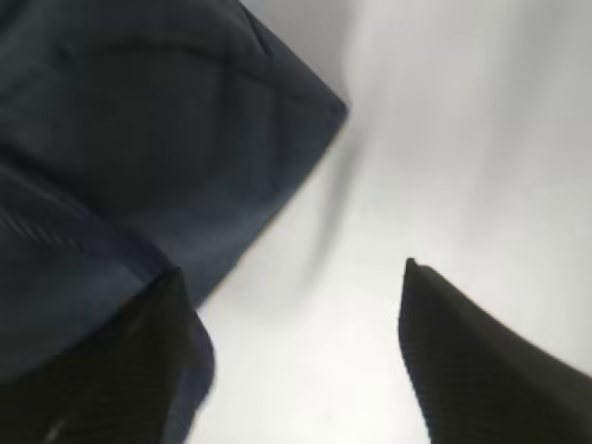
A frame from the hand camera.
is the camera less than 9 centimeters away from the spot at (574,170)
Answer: nope
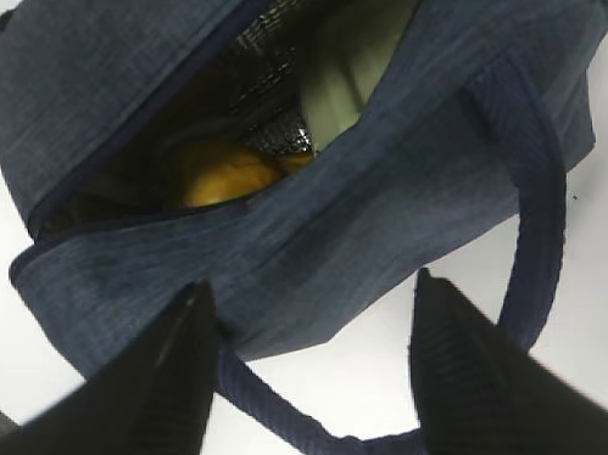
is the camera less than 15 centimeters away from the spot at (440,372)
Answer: yep
